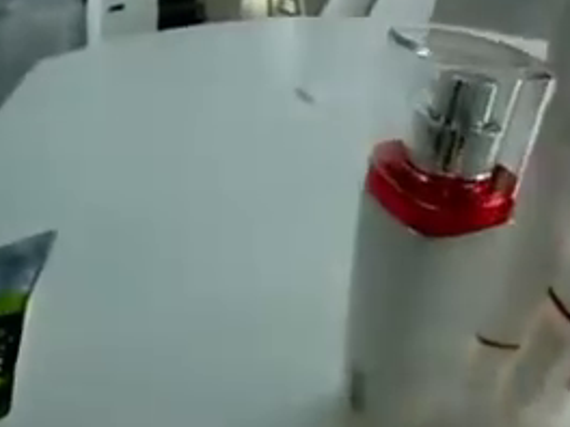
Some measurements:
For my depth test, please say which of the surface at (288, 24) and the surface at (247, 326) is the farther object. I think the surface at (288, 24).
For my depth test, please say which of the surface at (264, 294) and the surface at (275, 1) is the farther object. I think the surface at (275, 1).
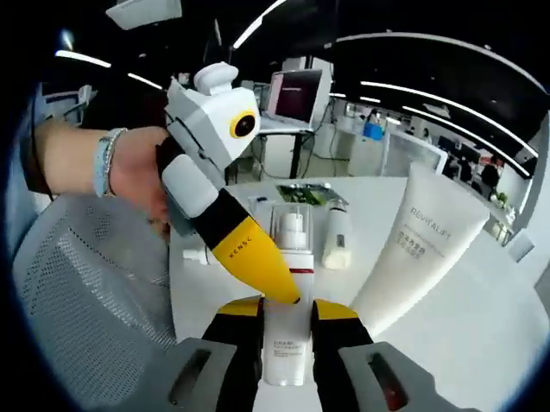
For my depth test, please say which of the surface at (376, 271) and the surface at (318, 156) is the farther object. I think the surface at (318, 156).
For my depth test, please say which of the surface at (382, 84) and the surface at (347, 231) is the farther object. I think the surface at (382, 84).
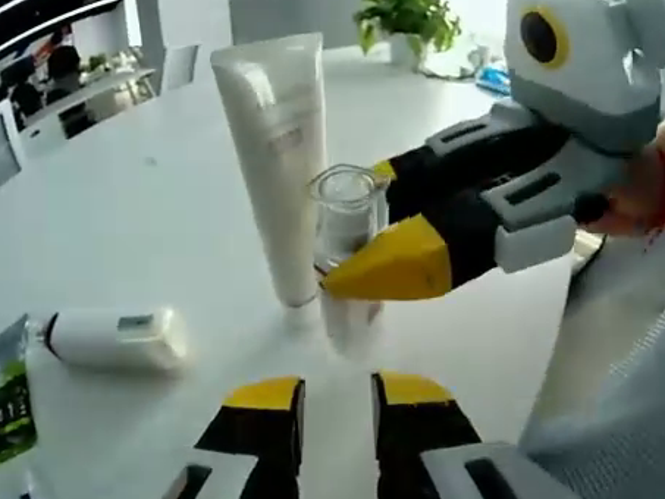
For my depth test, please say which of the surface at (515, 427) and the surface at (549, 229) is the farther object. I think the surface at (515, 427).
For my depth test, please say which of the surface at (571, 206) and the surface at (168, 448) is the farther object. I think the surface at (168, 448).
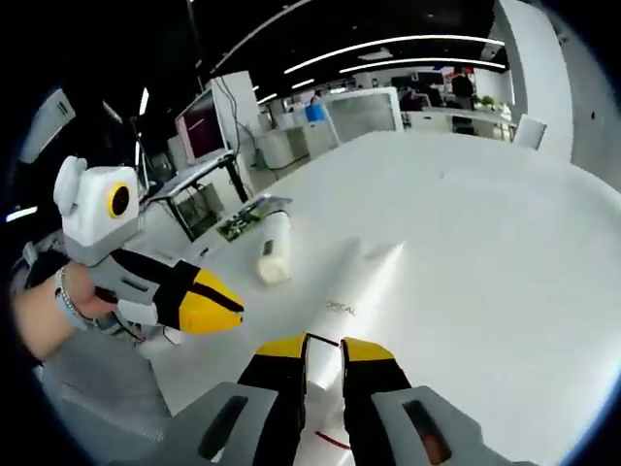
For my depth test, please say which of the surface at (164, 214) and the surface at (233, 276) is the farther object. I think the surface at (164, 214).
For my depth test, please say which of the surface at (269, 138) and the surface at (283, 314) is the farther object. I think the surface at (269, 138).
